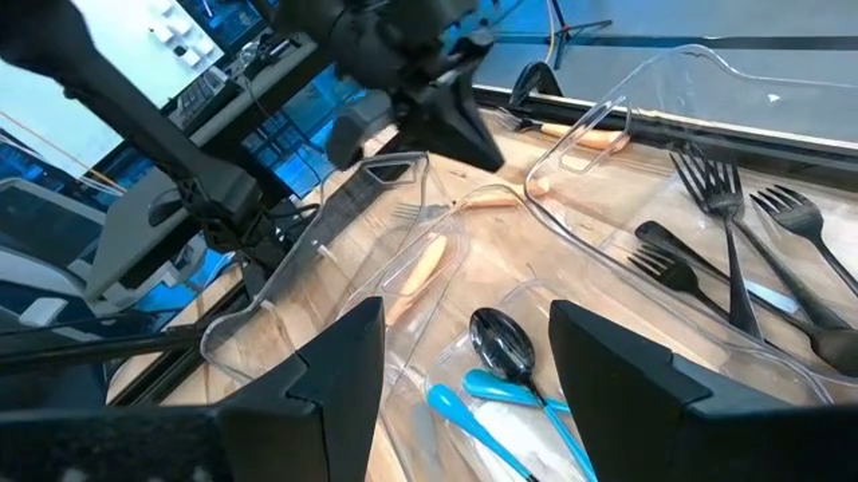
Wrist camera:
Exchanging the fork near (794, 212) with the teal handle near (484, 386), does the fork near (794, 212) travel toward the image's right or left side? Left
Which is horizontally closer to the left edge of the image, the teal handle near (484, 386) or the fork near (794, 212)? The teal handle
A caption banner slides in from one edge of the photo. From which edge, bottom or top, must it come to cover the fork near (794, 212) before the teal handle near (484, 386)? Top
